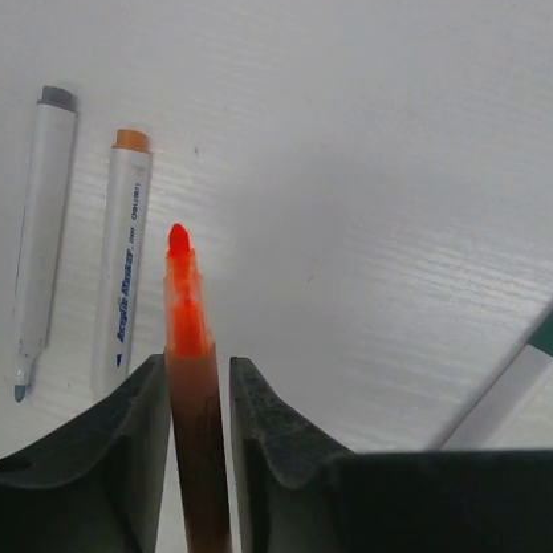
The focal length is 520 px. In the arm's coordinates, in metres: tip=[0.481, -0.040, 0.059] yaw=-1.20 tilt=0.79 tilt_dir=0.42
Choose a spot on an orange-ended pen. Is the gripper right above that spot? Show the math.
Orange-ended pen: at (191, 353)
Going straight down, the gripper lands at: (199, 365)
Gap right in the image ≈ 0.000 m
Gap up in the image ≈ 0.006 m
Image right, in the arm's axes = (cos(yaw), sin(yaw)) = (cos(-1.20), sin(-1.20)) = (0.362, -0.932)
Image up, in the arm's axes = (-sin(yaw), cos(yaw)) = (0.932, 0.362)
Move = gap right * image right + gap up * image up = 0.000 * (0.362, -0.932) + 0.006 * (0.932, 0.362) = (0.006, 0.002) m
Target = tip + move = (0.481, -0.040) + (0.006, 0.002) = (0.487, -0.038) m
Length of the move = sqrt(0.006^2 + 0.002^2) = 0.006 m
Lined up (within 0.02 m)? 0.006 < 0.02, so yes
